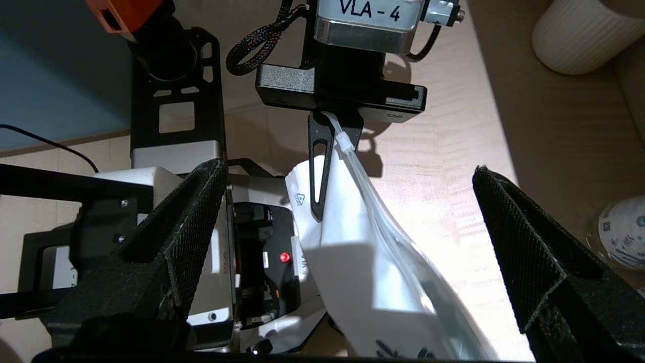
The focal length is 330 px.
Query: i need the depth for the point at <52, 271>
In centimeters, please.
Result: 44.8 cm
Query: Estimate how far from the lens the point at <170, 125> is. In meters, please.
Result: 0.548 m
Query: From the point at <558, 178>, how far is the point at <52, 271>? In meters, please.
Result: 0.657 m
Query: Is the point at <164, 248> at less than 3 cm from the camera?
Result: no
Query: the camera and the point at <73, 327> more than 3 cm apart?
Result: yes
